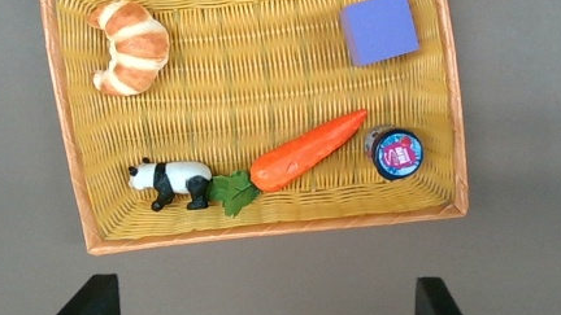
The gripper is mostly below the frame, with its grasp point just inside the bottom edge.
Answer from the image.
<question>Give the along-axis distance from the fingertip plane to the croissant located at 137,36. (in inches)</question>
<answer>Still 13.9 in.</answer>
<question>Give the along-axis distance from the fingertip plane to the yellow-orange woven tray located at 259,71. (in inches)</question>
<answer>Still 15.8 in.</answer>
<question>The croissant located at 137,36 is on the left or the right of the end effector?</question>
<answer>That's left.</answer>
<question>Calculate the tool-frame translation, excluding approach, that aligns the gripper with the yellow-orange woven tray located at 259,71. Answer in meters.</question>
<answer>It's 0.034 m left and 0.077 m up in the gripper's frame.</answer>
